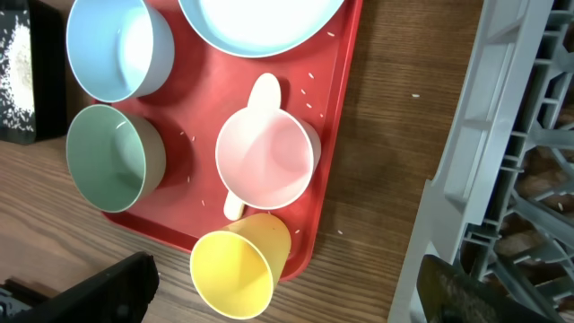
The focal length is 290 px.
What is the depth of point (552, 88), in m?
0.207
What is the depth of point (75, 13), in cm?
30.0
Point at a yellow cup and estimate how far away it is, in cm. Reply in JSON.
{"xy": [239, 254], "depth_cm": 29.7}
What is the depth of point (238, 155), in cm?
24.1
